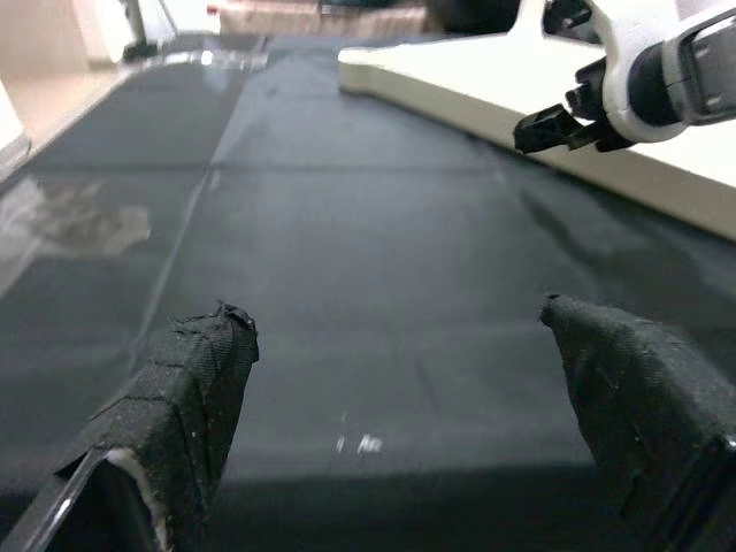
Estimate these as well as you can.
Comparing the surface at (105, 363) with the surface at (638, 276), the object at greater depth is the surface at (638, 276).
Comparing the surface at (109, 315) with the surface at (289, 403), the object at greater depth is the surface at (109, 315).
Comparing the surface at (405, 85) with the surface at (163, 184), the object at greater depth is the surface at (405, 85).
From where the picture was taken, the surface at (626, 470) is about 74 millimeters away.
